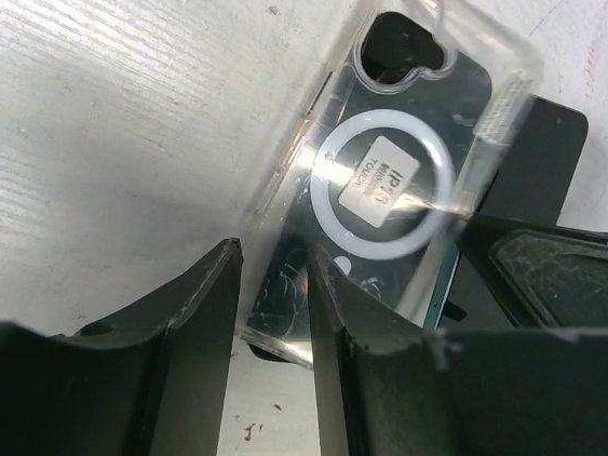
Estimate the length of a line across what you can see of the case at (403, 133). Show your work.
Real span ≈ 17.0 cm
Edge pixels: (291, 360), (467, 4)
Apparent span = sqrt((467 - 291)^2 + (360 - 4)^2) = 397 px
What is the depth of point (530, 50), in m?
0.208
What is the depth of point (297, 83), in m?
0.158
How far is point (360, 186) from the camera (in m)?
0.164
